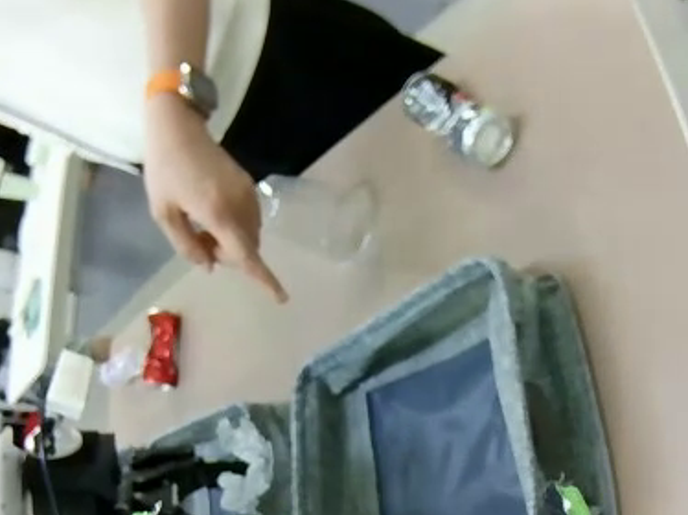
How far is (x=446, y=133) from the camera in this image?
1.949 feet

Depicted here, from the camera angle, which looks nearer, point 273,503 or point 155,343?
point 273,503

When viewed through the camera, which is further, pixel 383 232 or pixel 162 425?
pixel 162 425

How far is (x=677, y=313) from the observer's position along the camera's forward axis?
41.9 cm

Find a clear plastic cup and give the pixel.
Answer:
(315, 216)

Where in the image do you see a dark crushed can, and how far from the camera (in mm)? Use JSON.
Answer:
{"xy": [458, 122], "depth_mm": 584}

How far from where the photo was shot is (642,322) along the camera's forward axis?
0.441 meters

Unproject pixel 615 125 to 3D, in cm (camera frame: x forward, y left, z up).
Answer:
(49.2, -21.1, 10.7)

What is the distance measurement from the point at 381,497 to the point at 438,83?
393 mm

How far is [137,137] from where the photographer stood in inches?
33.10

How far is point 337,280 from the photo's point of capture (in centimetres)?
74.7

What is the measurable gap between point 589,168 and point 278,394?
463 millimetres

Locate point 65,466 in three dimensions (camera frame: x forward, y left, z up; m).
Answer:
(0.419, 0.192, -0.140)

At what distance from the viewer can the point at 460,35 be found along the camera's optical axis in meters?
1.920

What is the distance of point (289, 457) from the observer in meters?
0.696

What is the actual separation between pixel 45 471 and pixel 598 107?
494 millimetres

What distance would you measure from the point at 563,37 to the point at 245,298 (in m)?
0.545

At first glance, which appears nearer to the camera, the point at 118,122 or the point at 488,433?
the point at 488,433

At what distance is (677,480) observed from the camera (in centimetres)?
39.0
